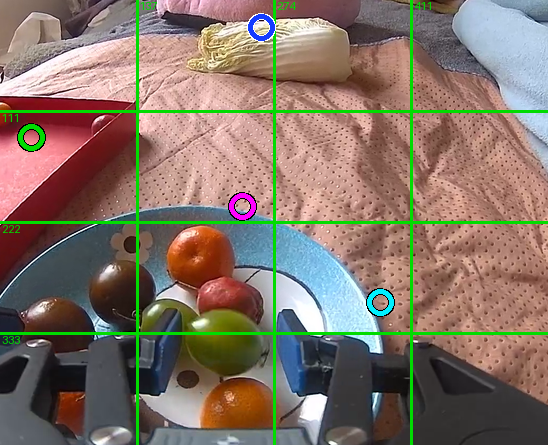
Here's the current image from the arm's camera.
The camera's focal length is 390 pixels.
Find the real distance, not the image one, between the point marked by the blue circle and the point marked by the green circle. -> 29.4 cm
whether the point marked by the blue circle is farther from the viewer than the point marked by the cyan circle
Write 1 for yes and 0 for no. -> 1
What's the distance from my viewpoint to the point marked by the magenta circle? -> 28.1 cm
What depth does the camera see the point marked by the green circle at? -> 36.0 cm
